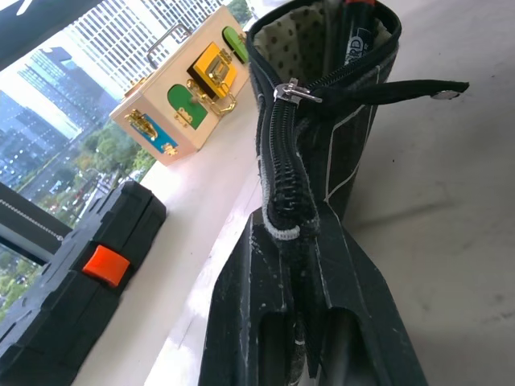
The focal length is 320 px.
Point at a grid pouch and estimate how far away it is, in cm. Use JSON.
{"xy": [317, 112], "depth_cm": 9.9}
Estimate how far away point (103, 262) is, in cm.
29.0
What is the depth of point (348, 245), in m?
0.069
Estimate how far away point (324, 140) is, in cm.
10.4
